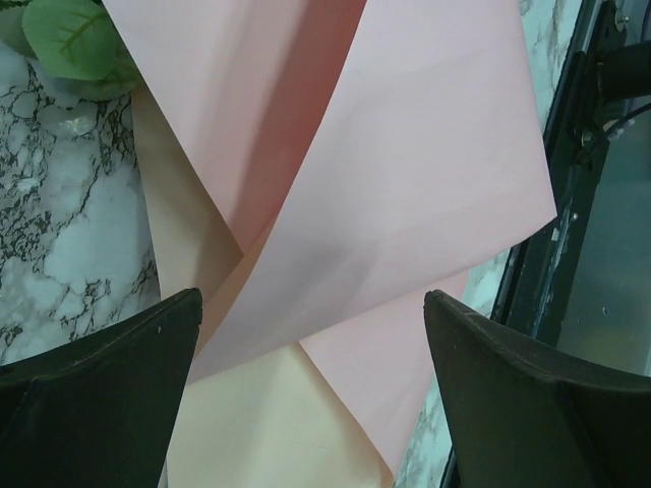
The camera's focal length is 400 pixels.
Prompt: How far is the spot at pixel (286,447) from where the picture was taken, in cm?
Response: Approximately 25.7 centimeters.

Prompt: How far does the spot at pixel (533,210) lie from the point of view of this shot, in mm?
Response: 264 millimeters.

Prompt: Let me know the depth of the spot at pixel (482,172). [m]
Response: It's roughly 0.225 meters from the lens.

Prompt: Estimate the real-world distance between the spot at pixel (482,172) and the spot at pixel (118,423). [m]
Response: It comes to 0.208 meters.

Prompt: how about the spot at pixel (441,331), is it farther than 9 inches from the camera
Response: no

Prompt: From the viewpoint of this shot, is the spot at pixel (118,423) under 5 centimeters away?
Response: no

